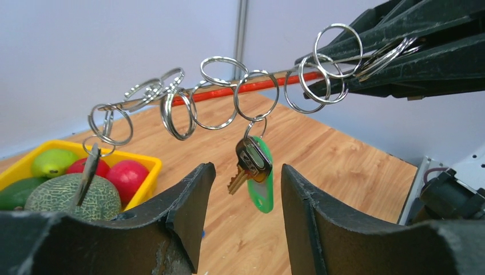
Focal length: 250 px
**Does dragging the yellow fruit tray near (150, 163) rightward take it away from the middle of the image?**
no

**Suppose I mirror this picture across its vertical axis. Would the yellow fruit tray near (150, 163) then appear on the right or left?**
right

